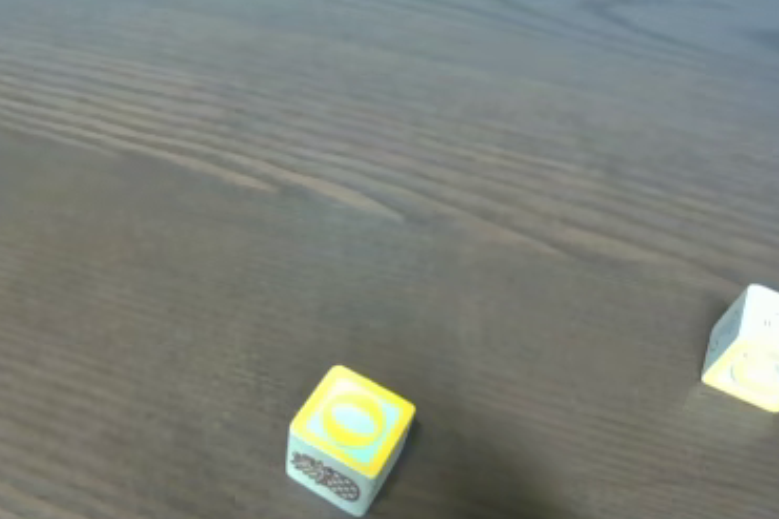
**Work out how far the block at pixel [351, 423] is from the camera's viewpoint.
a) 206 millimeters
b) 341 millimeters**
a)

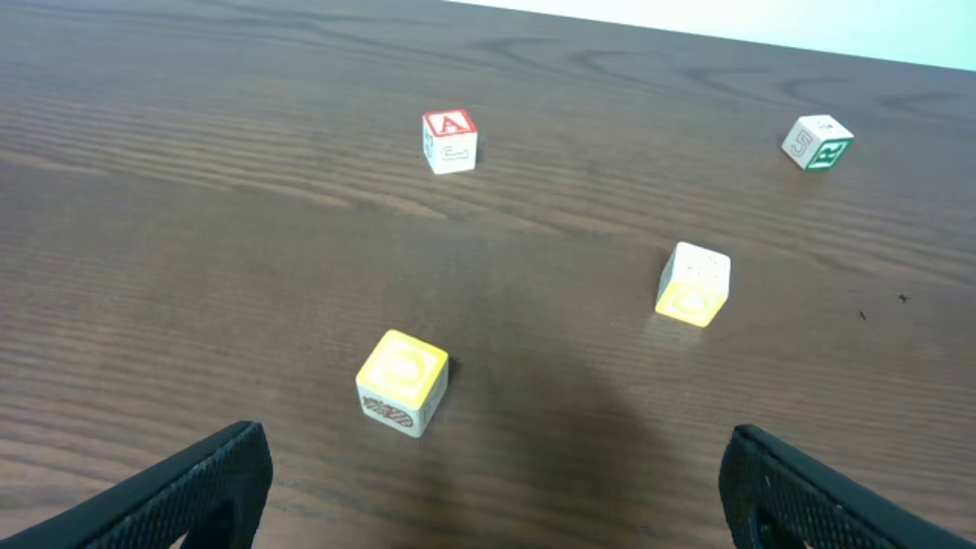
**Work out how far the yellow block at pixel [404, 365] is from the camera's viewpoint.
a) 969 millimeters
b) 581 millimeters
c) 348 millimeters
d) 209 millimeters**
d)

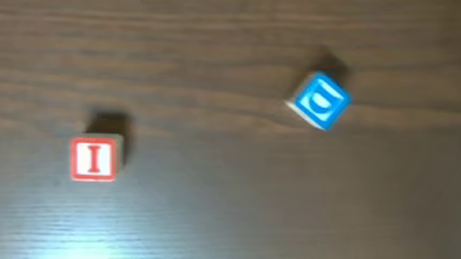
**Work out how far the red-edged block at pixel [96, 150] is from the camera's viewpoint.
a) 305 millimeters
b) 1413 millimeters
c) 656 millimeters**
a)

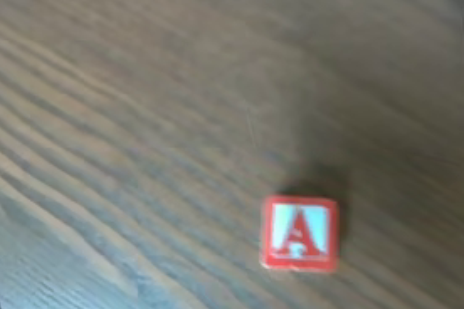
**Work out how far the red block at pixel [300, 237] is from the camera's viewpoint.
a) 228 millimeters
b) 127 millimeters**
a)

